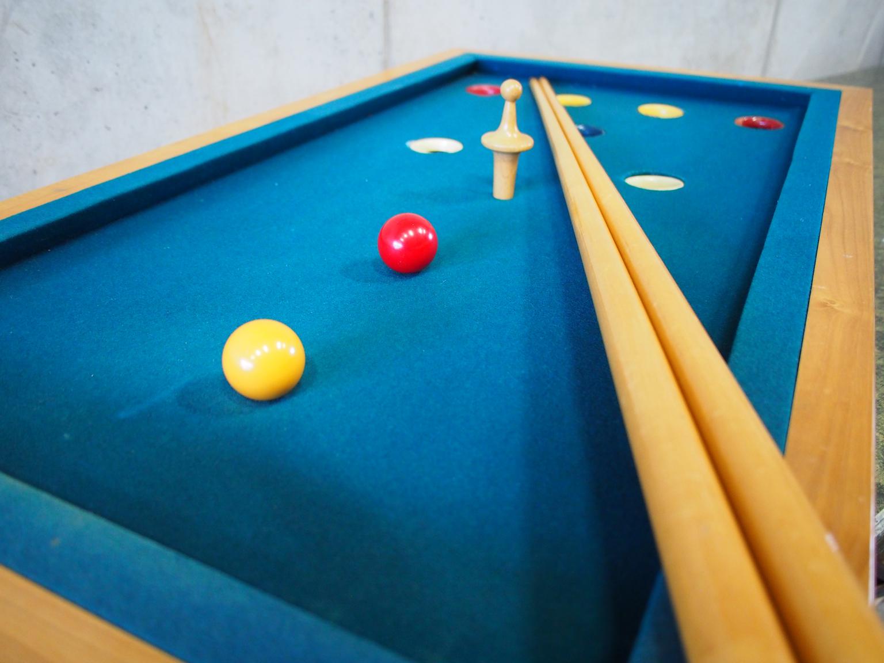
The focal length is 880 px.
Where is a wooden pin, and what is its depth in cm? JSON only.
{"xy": [507, 143], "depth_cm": 81.3}
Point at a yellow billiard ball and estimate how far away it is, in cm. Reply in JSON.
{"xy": [262, 359], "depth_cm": 55.3}
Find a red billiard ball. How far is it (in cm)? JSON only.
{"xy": [407, 243], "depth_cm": 68.9}
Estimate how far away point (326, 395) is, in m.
0.575
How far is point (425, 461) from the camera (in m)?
0.522
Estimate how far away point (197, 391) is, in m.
0.581
